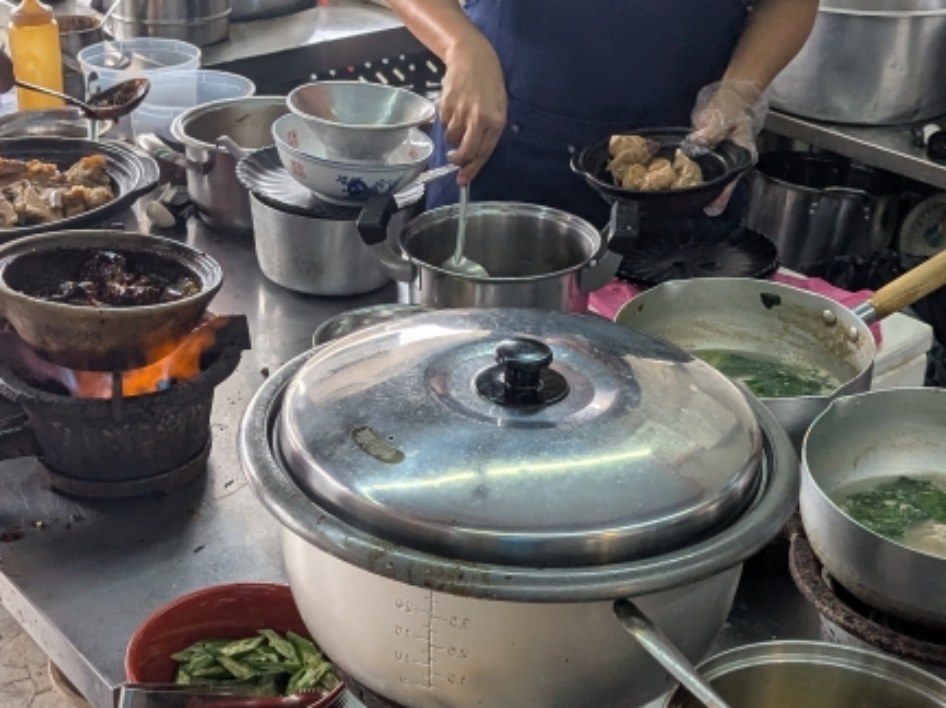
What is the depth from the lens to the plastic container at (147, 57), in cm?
301.0
